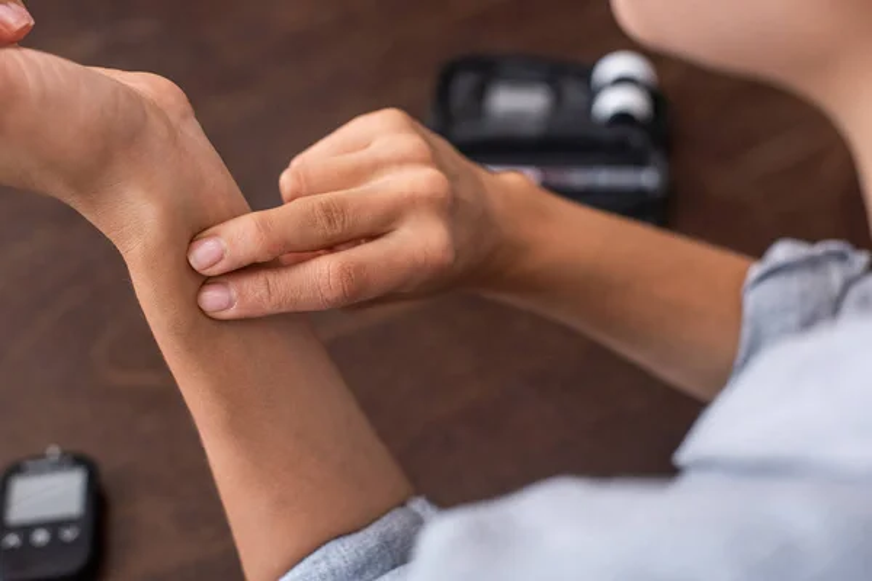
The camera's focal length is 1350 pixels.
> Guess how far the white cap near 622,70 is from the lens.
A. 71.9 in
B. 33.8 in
B
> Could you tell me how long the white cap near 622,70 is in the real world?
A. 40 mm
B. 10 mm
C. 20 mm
A
